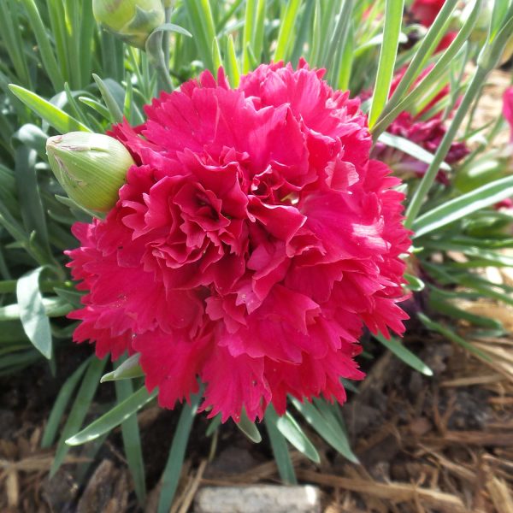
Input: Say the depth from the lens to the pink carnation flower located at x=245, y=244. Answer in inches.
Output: 5.7 inches
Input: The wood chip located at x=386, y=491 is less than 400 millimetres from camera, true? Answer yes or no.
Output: Yes
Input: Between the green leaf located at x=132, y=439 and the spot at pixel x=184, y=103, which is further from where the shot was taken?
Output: The green leaf located at x=132, y=439
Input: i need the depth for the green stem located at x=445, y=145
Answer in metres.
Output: 0.173 metres
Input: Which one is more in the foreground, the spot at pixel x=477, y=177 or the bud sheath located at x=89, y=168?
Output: The bud sheath located at x=89, y=168
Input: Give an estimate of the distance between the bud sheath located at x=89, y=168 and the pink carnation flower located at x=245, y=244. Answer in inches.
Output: 1.2 inches
